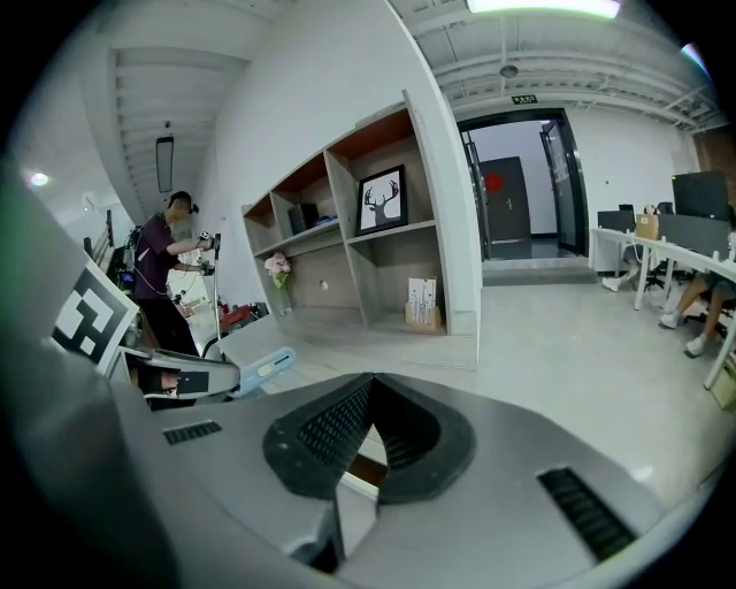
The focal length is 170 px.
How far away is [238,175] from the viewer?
969 millimetres

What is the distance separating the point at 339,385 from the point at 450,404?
0.058 m

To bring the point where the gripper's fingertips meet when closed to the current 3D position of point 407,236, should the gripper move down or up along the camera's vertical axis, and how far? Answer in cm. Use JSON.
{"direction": "up", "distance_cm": 21.7}

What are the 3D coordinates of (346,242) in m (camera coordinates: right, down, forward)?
(-0.076, -0.132, 0.470)

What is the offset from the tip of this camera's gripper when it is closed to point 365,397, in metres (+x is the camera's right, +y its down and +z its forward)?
(0.002, 0.010, -0.015)

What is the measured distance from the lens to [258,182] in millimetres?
850

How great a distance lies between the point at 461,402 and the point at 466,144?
4.201m

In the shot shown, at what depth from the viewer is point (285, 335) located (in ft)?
1.972

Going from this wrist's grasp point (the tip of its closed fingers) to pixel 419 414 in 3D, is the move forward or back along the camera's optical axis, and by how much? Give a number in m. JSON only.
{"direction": "back", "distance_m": 0.039}

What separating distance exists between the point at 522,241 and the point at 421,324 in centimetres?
489.3

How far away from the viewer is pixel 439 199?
0.375 metres

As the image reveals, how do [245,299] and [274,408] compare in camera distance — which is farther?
[245,299]

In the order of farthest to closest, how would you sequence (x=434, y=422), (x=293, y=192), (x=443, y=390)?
1. (x=293, y=192)
2. (x=443, y=390)
3. (x=434, y=422)

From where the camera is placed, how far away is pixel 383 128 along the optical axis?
345mm

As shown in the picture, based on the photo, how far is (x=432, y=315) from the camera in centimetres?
44.8

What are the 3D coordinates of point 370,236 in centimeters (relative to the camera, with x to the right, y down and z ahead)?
(-0.8, -13.5, 42.8)

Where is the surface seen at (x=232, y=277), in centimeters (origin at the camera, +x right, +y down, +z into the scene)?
(-164.4, -13.7, 169.4)

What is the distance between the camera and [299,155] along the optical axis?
62.3 cm

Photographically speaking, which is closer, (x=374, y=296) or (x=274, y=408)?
(x=274, y=408)

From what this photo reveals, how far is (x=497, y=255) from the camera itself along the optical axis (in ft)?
9.001

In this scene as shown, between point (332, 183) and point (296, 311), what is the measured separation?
2.182ft

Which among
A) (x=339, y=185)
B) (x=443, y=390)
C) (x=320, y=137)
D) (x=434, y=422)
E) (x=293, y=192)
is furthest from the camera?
(x=293, y=192)

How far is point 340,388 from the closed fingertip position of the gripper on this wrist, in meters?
0.024

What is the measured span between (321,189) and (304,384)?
661 mm

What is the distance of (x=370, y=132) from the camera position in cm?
35.8

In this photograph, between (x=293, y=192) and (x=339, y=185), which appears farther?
(x=293, y=192)

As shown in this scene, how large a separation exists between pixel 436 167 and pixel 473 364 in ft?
1.607
